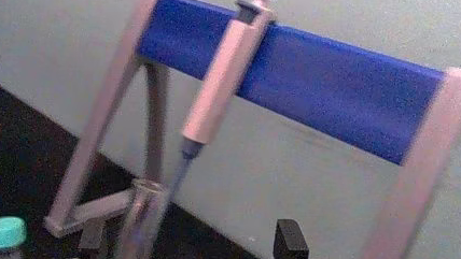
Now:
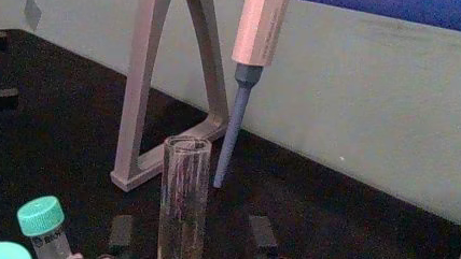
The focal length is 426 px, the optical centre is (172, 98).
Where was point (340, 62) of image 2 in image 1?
[263, 155]
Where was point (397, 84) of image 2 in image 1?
[305, 181]
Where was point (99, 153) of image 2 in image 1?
[35, 198]
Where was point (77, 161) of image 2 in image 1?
[12, 202]
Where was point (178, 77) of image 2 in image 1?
[120, 143]
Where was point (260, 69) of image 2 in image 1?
[200, 146]
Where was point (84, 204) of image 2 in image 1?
hidden
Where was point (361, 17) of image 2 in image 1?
[284, 122]
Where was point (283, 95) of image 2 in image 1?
[212, 175]
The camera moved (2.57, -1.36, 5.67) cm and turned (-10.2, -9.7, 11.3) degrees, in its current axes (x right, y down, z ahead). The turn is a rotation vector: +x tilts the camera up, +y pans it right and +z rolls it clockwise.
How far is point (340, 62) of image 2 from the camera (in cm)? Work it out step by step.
Match in image 1: (263, 155)
Lens distortion: small
With the camera's turn undone = (263, 155) rotated by (10.2, 9.7, -11.3) degrees = (344, 53)
Parallax in y = 53 − 62 = -9 px, too small to triangulate
Estimated depth ≈ 40.8 cm
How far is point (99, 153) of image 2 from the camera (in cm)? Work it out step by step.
Match in image 1: (35, 198)
Lens distortion: small
With the camera's turn undone = (35, 198) rotated by (10.2, 9.7, -11.3) degrees = (127, 135)
Parallax in x = 127 − 99 = 28 px
Pixels from centre = 127 − 172 = -45 px
Depth = (focal length × move right − pixels from centre × move ahead) / parallax = (426 × 2.57 − (-45) × 5.67) / 28 = (1094.82 − (-255.15)) / 28 = 1349.97 / 28 = 48.2 cm
